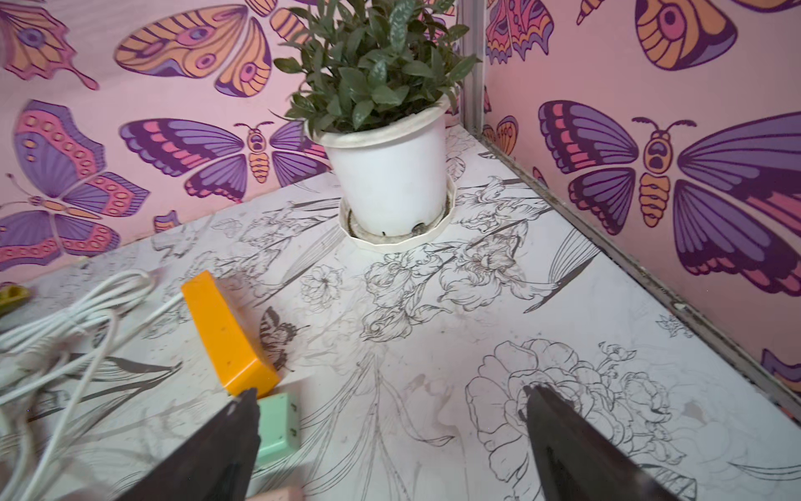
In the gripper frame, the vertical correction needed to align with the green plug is 125 mm down.
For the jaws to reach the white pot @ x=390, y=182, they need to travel 6 mm left, 9 mm up and 241 mm forward.
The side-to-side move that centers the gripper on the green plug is 94 mm left.
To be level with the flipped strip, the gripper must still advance 135 mm.
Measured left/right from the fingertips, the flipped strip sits 156 mm left.
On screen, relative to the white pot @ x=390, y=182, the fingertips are lower.
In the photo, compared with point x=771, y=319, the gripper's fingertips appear lower.
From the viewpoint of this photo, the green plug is 222 mm away.
